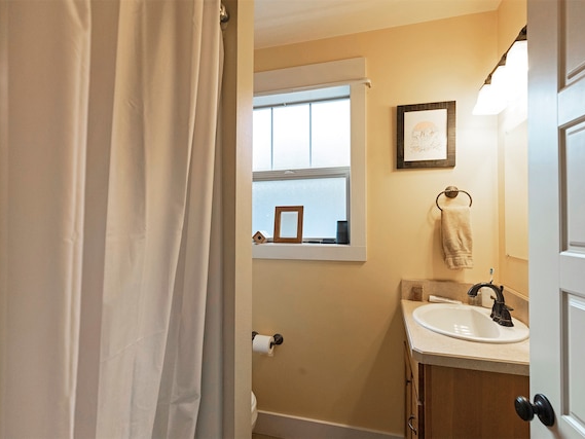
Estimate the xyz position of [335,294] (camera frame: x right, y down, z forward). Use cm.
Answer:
(28, 47, 172)

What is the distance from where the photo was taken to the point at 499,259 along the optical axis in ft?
4.81

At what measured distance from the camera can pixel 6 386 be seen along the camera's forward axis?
454 millimetres

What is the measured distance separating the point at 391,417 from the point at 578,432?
50.2 inches

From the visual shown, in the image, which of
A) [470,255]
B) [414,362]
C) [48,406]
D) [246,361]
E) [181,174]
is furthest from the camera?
[470,255]

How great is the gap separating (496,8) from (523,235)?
128 centimetres

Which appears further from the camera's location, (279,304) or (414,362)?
(279,304)

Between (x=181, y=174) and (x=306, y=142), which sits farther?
(x=306, y=142)

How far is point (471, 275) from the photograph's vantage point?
4.92 feet

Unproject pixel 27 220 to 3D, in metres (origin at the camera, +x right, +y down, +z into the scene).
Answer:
(-0.43, 0.00, 0.46)

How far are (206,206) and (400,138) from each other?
51.2 inches

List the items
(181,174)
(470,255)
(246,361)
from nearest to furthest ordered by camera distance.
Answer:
(181,174), (246,361), (470,255)

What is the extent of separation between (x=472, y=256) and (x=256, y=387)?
159cm

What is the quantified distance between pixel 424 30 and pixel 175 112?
64.5 inches

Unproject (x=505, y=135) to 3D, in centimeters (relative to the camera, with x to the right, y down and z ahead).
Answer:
(110, -44, 138)

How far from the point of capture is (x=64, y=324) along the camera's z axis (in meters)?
0.46

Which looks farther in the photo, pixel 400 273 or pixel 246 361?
pixel 400 273

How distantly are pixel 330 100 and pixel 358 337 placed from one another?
5.15ft

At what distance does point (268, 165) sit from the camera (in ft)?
6.61

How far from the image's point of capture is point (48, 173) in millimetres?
465

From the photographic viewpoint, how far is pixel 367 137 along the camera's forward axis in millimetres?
1689

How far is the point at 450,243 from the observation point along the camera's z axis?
1.46 m

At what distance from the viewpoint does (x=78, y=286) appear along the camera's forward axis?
0.48 metres
